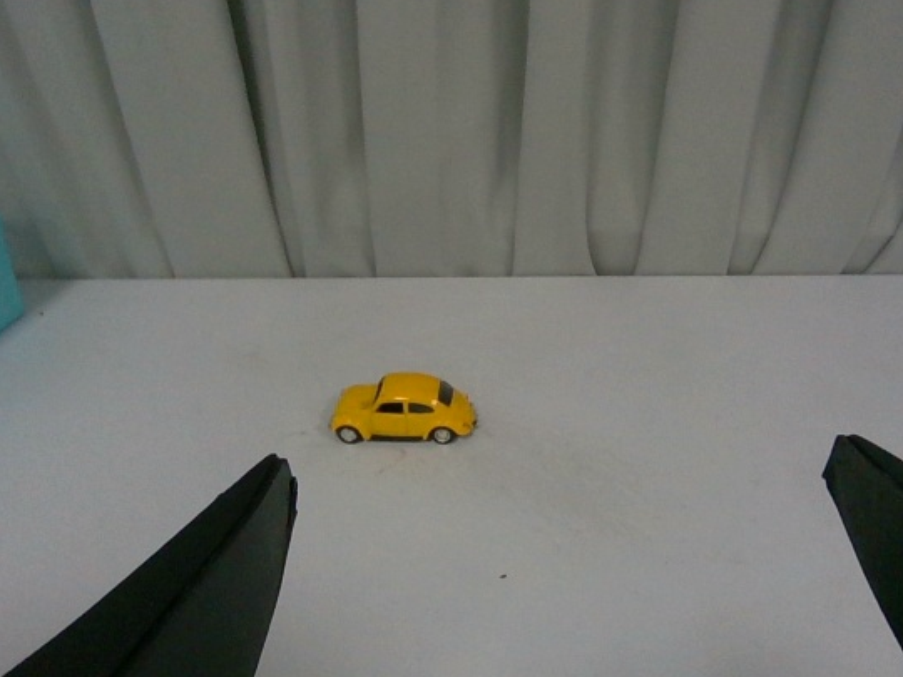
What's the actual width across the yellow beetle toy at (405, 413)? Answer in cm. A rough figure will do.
5
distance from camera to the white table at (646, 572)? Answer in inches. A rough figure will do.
15
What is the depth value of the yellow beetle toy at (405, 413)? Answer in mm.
458
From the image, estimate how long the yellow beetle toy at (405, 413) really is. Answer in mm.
98
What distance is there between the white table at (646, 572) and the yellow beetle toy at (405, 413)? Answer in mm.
184
